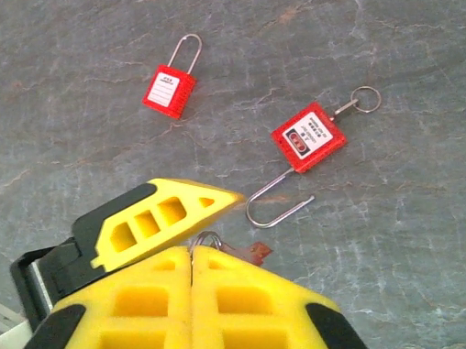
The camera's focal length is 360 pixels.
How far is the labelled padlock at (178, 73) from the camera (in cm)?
37.8
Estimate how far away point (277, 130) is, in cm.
29.3
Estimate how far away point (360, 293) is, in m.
0.259
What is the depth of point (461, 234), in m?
0.239
